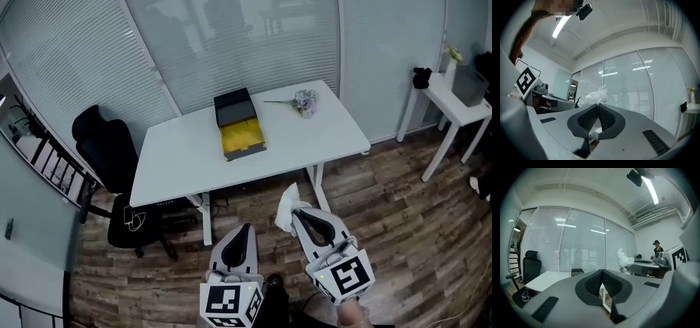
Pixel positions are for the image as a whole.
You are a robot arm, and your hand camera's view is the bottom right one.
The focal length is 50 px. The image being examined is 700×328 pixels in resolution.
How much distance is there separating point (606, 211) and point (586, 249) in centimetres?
161.5

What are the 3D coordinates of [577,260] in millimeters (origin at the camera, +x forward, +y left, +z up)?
(895, 464, -268)

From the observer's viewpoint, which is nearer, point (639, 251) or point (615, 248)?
point (615, 248)

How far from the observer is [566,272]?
0.736 metres

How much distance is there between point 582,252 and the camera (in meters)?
0.970

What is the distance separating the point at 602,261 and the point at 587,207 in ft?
5.322

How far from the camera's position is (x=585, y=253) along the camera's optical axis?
3.266ft

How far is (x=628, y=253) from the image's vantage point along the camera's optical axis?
1807mm

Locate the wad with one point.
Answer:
[625,259]

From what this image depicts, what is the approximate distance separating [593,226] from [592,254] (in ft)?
2.458

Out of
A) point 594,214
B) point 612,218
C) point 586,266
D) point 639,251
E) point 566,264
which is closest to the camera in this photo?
point 566,264

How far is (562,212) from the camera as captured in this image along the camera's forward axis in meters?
0.811

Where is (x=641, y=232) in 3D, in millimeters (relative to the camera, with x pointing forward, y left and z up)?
(2222, -2476, 885)

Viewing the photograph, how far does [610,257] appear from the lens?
1306 mm

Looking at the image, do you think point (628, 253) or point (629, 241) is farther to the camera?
point (629, 241)

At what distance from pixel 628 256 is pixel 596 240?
4.957 feet

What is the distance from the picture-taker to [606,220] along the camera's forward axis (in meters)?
1.471

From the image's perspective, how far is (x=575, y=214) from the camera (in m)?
0.985

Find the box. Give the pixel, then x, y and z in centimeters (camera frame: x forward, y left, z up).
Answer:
(577, 271), at (67.9, 38.3, -40.6)
